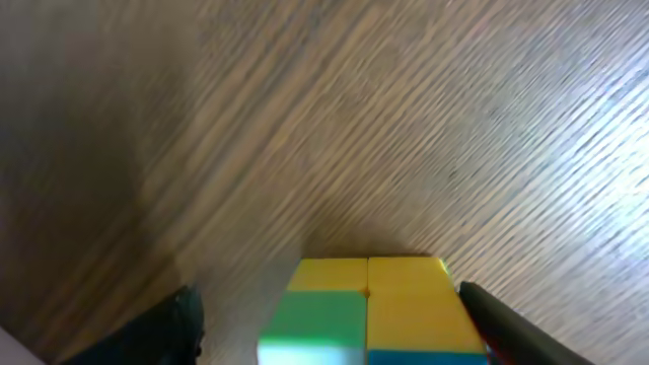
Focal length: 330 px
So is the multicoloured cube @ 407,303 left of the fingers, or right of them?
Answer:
Right.
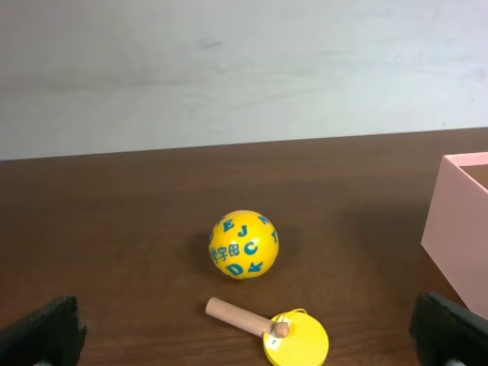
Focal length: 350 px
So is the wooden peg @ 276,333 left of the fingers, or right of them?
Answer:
Right.
